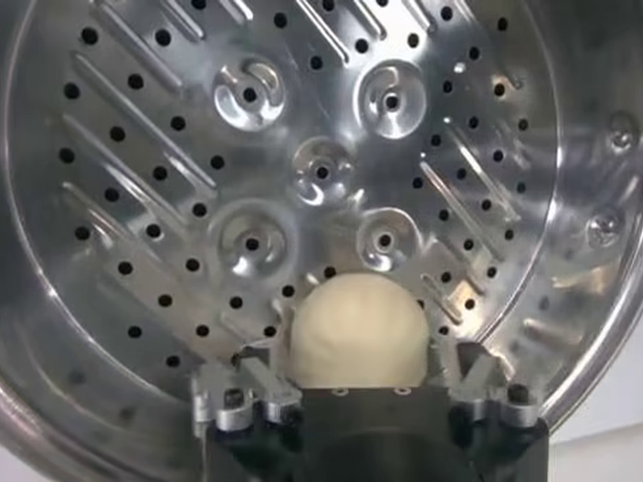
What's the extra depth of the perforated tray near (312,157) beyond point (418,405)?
0.072 metres
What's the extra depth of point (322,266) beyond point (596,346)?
0.044 metres
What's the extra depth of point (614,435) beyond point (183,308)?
0.221 metres
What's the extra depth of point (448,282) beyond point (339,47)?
0.041 metres
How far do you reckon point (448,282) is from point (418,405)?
0.113 metres
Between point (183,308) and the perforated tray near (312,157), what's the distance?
0.101 metres
